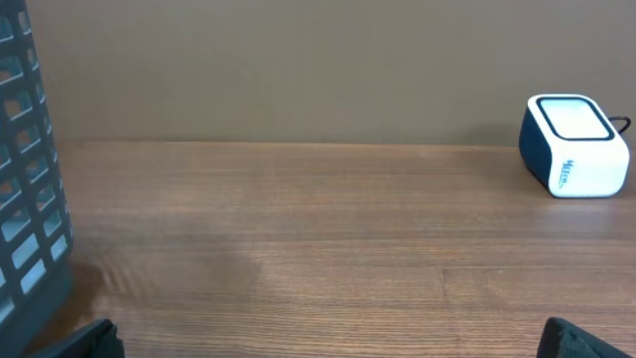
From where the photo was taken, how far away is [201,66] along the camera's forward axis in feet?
1.967

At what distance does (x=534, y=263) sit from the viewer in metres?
0.376

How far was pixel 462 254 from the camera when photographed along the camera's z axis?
15.36 inches

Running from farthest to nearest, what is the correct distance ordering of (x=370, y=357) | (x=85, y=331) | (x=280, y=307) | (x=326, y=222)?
(x=326, y=222) > (x=280, y=307) > (x=370, y=357) > (x=85, y=331)

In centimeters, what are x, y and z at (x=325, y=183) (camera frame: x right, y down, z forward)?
(0.9, 0.6, 51.9)

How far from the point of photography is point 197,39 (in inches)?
22.93

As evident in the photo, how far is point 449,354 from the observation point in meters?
0.290

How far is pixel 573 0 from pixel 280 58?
387 millimetres

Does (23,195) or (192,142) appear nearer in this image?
(23,195)

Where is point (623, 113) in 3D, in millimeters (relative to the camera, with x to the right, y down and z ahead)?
(441, -94, 585)

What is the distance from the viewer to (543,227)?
42.5 centimetres

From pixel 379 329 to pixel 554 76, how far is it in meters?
0.459

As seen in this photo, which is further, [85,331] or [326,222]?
[326,222]

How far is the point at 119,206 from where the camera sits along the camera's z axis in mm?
479

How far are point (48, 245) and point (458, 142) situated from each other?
532mm

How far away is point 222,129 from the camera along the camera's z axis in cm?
64.4

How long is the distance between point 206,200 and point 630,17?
1.906 ft

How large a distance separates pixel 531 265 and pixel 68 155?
0.609m

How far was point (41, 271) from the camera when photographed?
0.941 ft

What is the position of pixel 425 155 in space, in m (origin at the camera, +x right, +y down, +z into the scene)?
(0.151, -0.033, 0.585)

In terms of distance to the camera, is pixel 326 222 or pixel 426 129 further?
pixel 426 129

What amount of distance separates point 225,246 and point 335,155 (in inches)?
9.32

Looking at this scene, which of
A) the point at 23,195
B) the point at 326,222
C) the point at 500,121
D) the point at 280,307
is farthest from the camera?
the point at 500,121
